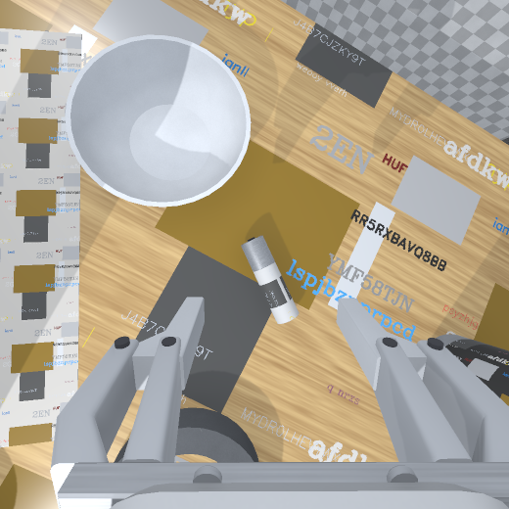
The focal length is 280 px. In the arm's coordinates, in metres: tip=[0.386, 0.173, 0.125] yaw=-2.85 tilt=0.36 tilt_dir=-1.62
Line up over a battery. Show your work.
Battery: pixel (270, 280)
Going straight down, the gripper lands at: (248, 289)
Gap right in the picture ≈ 0.014 m
Gap up in the picture ≈ 0.008 m
Picture right, in the arm's axes = (cos(yaw), sin(yaw)) = (cos(-2.85), sin(-2.85)) = (-0.958, -0.287)
Picture up, in the arm's axes = (-sin(yaw), cos(yaw)) = (0.287, -0.958)
Move = gap right * picture right + gap up * picture up = 0.014 * (-0.958, -0.287) + 0.008 * (0.287, -0.958) = (-0.011, -0.012) m
New position = tip + move = (0.386, 0.173) + (-0.011, -0.012) = (0.375, 0.161) m
Length of the move = sqrt((-0.011)^2 + (-0.012)^2) = 0.016 m
Already lined up (within 0.02 m)? 0.016 < 0.02, so yes
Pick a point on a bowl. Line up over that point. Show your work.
Bowl: pixel (158, 120)
Going straight down, the gripper lands at: (248, 289)
Gap right in the picture ≈ -0.071 m
Gap up in the picture ≈ 0.129 m
Picture right, in the arm's axes = (cos(yaw), sin(yaw)) = (cos(-2.85), sin(-2.85)) = (-0.958, -0.287)
Picture up, in the arm's axes = (-sin(yaw), cos(yaw)) = (0.287, -0.958)
Move = gap right * picture right + gap up * picture up = -0.071 * (-0.958, -0.287) + 0.129 * (0.287, -0.958) = (0.105, -0.103) m
New position = tip + move = (0.386, 0.173) + (0.105, -0.103) = (0.491, 0.070) m
Length of the move = sqrt(0.105^2 + (-0.103)^2) = 0.147 m
Already lined up (within 0.02 m)? 0.147 >= 0.02, so no
